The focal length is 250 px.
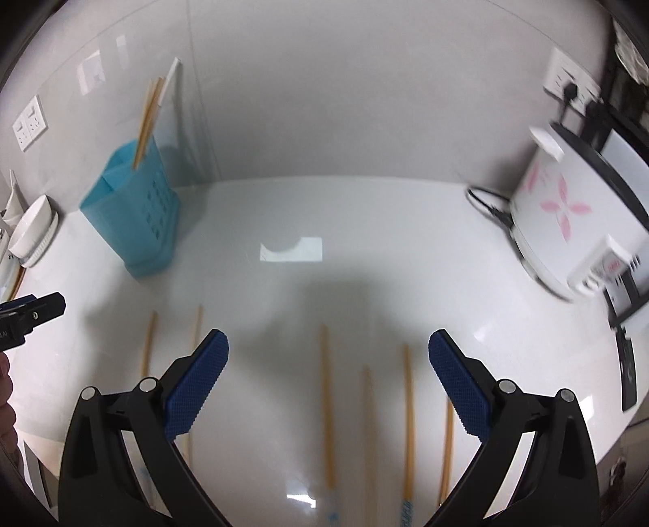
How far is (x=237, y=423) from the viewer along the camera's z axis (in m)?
0.186

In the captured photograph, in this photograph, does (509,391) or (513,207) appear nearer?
(509,391)

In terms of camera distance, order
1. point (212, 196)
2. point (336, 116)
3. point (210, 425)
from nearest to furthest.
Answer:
point (210, 425) → point (336, 116) → point (212, 196)

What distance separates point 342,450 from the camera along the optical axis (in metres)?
0.176

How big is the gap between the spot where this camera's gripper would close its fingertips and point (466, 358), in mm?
70

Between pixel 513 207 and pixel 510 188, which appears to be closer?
pixel 513 207

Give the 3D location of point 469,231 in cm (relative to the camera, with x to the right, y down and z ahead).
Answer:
(21.0, -4.9, 33.4)

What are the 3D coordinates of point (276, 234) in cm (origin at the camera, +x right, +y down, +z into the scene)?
(-7.0, -3.9, 31.9)

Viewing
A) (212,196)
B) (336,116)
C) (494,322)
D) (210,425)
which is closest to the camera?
(210,425)

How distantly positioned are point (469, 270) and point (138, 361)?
16.69 inches

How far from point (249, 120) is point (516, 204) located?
1.364ft

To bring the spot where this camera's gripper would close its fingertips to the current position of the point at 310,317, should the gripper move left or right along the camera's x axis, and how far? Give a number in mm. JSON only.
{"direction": "left", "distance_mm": 22}

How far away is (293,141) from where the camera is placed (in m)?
0.333

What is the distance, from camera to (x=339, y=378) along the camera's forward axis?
0.217 metres

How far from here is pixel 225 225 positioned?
12.88 inches

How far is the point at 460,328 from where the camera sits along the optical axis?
0.247 metres

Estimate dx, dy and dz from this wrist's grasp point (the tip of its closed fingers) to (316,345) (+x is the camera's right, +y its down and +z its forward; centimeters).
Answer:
(-1.5, 4.4, 10.7)

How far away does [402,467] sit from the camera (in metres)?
0.164

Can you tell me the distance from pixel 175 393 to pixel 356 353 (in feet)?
0.631

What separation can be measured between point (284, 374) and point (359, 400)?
74 millimetres

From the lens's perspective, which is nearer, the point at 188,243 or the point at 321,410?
the point at 321,410

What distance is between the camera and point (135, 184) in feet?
0.667

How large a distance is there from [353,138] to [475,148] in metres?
0.209

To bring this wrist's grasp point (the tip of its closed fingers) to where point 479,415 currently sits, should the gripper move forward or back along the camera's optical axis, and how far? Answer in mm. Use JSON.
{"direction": "back", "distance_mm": 69}

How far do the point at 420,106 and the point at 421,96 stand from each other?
17 millimetres

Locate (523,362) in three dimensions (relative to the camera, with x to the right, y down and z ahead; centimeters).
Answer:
(23.4, 11.8, 21.6)

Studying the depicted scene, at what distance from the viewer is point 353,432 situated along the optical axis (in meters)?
0.186
